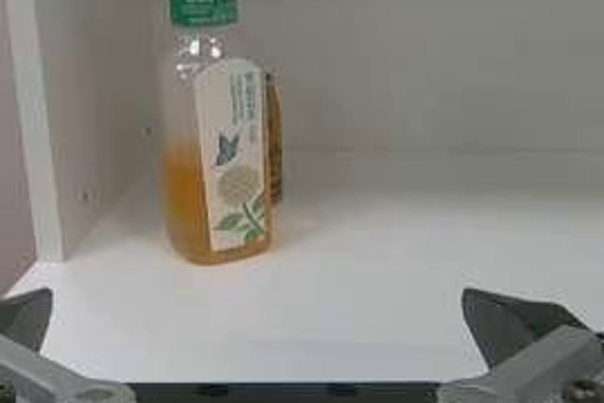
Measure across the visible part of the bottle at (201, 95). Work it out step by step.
Physical size ≈ 6.2 cm
Opposite edges: (162, 97), (265, 92)
Size in the image = sqrt((265 - 162)^2 + (97 - 92)^2) = 103 px
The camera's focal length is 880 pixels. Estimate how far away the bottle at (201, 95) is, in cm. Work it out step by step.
Depth = focal length * physical size / size in the image = 880 * 6.2 / 103 = 53.0 cm
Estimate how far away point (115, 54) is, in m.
0.67
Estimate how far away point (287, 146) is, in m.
0.76
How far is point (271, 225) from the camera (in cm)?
56.0
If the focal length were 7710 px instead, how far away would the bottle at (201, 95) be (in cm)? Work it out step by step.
Depth = focal length * physical size / size in the image = 7710 * 6.2 / 103 = 464.1 cm
